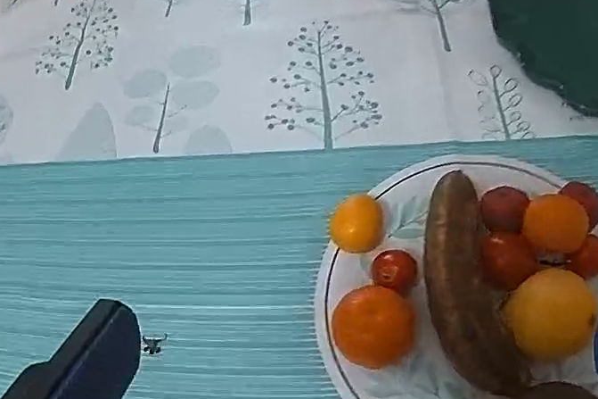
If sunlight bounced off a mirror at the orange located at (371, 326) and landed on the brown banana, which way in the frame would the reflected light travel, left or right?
right
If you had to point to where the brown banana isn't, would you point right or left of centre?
left
